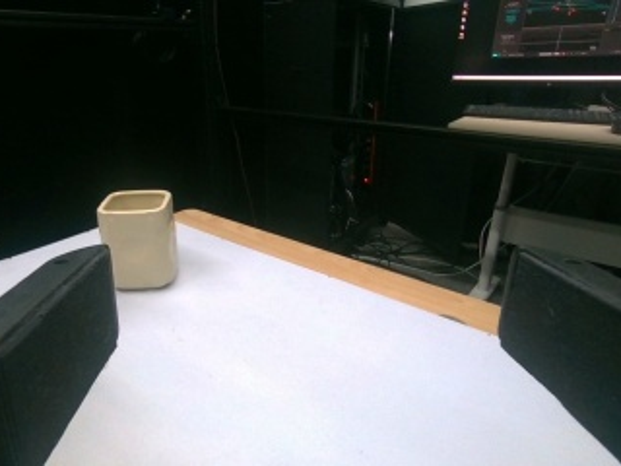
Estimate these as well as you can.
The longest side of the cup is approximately 130 mm.
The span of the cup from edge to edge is 88 mm.
